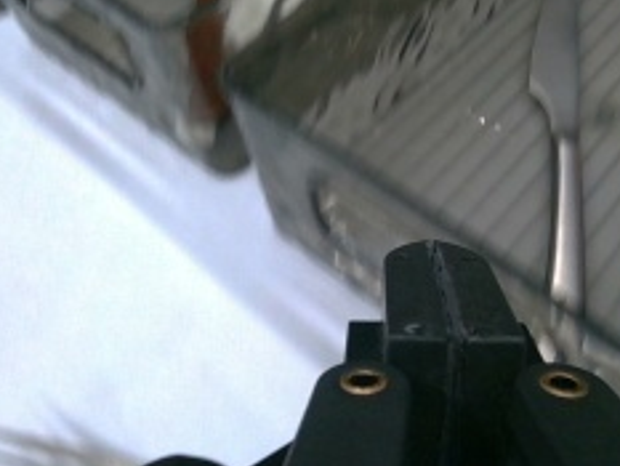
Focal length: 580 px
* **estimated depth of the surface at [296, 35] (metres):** 0.182
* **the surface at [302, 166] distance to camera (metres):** 0.164
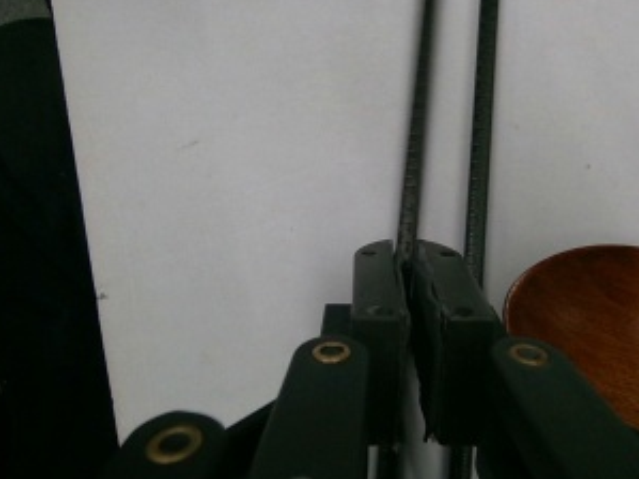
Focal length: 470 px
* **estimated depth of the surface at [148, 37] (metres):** 0.146
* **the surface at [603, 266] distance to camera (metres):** 0.096
